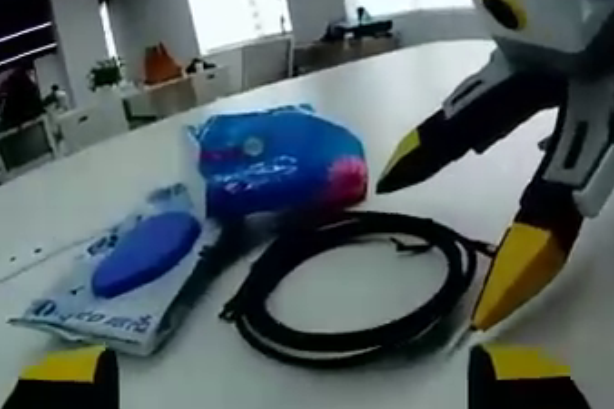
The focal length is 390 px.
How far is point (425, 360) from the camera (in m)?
0.152
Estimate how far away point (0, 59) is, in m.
4.189
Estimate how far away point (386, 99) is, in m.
0.655
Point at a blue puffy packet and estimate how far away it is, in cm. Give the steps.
Location: (282, 157)
Endpoints: (199, 169), (361, 151)
Apparent span = sqrt((361 - 199)^2 + (169 - 151)^2) = 163 px
Real span: about 13.0 cm
Distance from the camera = focal length * real span / apparent span = 390 * 13.0 / 163 = 31.1 cm
